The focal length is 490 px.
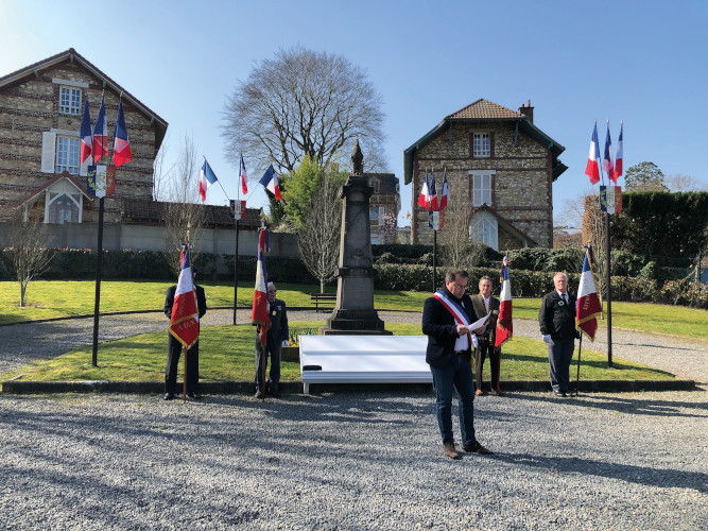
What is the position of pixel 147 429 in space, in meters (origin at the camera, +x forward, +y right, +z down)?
(5.79, -2.46, 1.95)

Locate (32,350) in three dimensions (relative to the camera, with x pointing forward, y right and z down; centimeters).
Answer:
(1066, -705, 187)

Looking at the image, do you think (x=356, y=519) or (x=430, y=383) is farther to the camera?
(x=430, y=383)

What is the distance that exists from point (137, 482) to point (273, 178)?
12475 mm

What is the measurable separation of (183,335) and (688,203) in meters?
31.8

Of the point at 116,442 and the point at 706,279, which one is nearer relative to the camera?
the point at 116,442

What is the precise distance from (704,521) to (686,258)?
3015 cm

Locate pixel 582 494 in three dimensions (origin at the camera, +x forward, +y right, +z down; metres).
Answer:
(4.14, 1.95, 1.95)

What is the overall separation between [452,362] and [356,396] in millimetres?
3017

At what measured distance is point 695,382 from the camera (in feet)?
30.1

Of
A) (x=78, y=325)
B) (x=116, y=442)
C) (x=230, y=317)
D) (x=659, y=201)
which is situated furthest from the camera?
(x=659, y=201)

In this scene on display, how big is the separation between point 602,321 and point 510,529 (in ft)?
59.7

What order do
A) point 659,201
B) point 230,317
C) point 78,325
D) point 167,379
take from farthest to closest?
point 659,201 → point 230,317 → point 78,325 → point 167,379

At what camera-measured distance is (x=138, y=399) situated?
7.25 m

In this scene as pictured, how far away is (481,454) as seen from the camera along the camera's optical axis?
512cm

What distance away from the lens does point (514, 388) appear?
8.44m

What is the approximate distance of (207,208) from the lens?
30.8m

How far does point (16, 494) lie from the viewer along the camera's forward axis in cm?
394

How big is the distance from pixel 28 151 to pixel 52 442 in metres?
30.7

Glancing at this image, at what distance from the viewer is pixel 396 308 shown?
21.3 meters

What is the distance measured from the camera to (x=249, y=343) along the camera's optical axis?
1134 centimetres

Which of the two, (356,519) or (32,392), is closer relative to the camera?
(356,519)

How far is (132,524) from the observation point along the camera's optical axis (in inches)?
138
